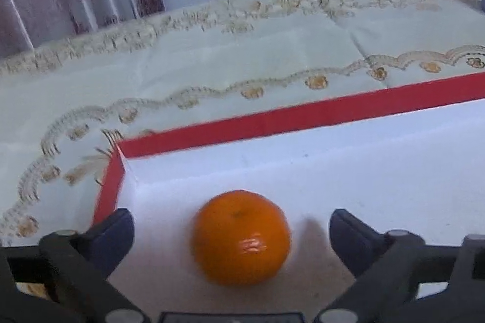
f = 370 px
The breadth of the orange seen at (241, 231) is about 4.3 centimetres.
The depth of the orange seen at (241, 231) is 14.7 centimetres.
